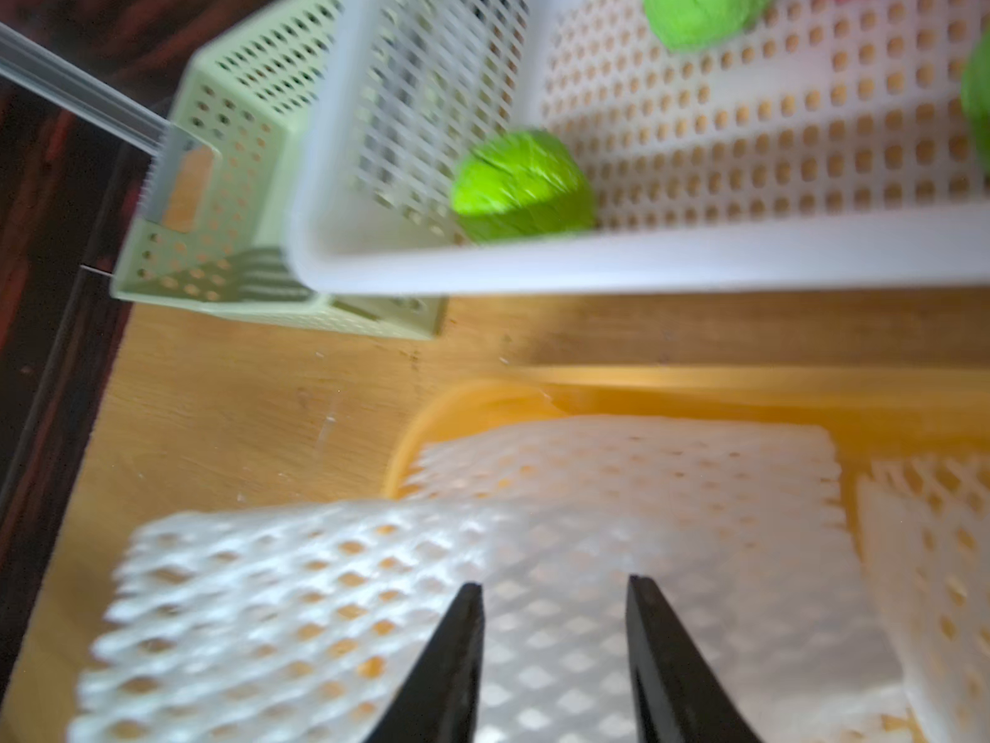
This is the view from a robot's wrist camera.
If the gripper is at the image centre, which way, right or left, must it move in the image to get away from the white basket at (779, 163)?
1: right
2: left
2
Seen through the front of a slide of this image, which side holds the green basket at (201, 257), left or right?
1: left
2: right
1
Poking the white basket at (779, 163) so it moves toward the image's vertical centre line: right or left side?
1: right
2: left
1
